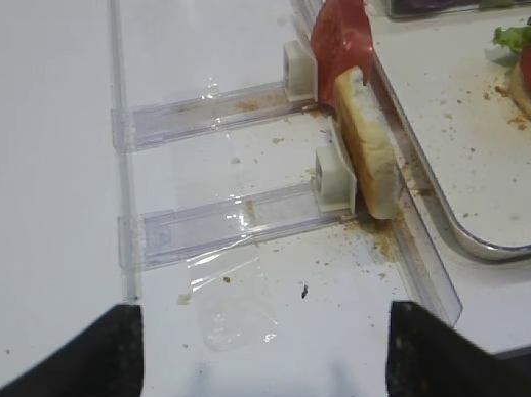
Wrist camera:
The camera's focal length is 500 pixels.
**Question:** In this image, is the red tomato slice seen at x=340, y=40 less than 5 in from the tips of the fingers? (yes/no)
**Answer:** No.

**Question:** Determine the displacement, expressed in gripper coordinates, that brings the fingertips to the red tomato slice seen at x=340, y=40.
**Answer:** Right by 2.1 in; up by 2.4 in; forward by 9.9 in.

